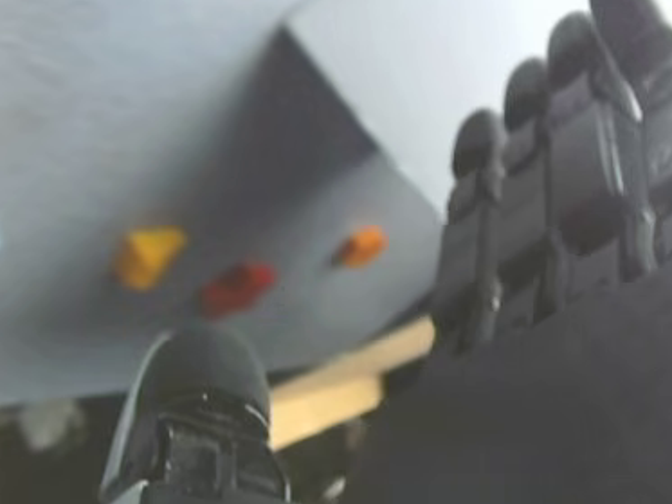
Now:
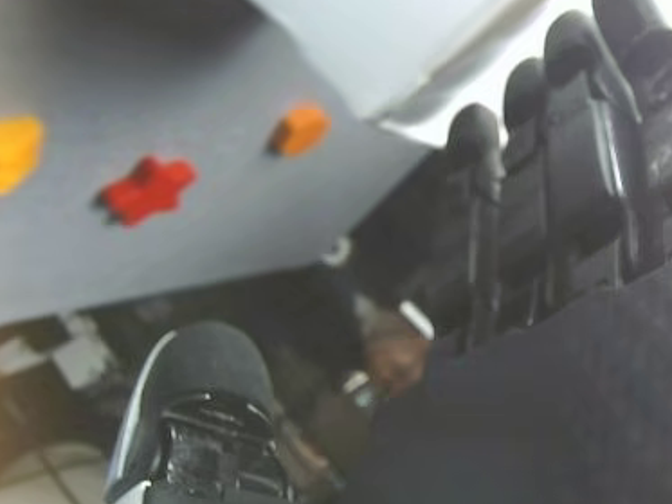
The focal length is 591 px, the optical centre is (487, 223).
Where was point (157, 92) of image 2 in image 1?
[271, 214]
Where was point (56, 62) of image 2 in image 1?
[212, 189]
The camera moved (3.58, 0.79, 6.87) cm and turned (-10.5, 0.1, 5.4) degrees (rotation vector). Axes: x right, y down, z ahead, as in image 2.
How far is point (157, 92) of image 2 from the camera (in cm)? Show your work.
In image 1: (271, 214)
Lens distortion: small
Without the rotation = (271, 214) rotated by (10.5, -0.1, -5.4) degrees = (261, 125)
Parallax in x = 261 - 157 = 104 px
Pixels from centre = 261 - 487 = -226 px
Depth = (focal length * move right - pixels from centre * move ahead) / parallax = (591 * 3.58 - (-226) * 6.87) / 104 = (2115.78 - (-1552.62)) / 104 = 3668.4 / 104 = 35.3 cm
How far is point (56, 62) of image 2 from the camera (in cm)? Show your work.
In image 1: (212, 189)
Lens distortion: small
Without the rotation = (212, 189) rotated by (10.5, -0.1, -5.4) degrees = (197, 105)
Parallax in x = 197 - 56 = 141 px
Pixels from centre = 197 - 487 = -290 px
Depth = (focal length * move right - pixels from centre * move ahead) / parallax = (591 * 3.58 - (-290) * 6.87) / 141 = (2115.78 - (-1992.3)) / 141 = 4108.08 / 141 = 29.1 cm
